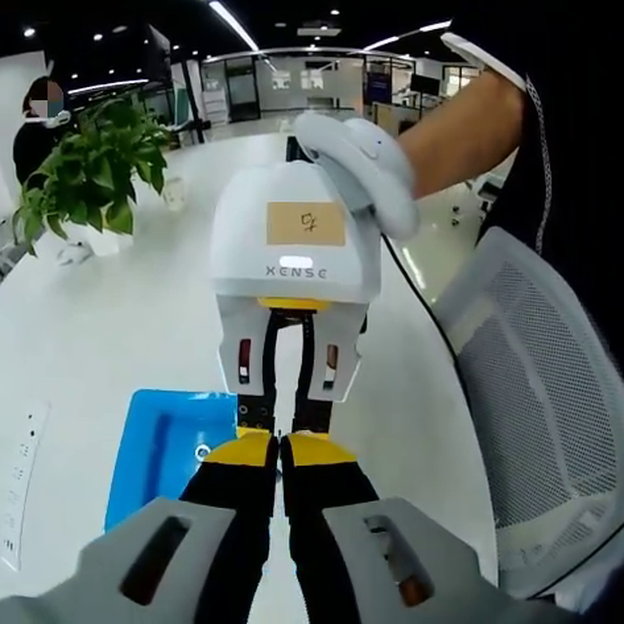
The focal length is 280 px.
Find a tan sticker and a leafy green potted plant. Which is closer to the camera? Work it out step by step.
Tan sticker: at (293, 222), depth ~ 8.6 cm
Leafy green potted plant: at (82, 187), depth ~ 40.0 cm
Compare the depths: 8.6 < 40.0
Closer: tan sticker
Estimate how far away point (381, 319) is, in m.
0.368
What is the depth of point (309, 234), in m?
0.085
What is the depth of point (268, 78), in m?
4.120
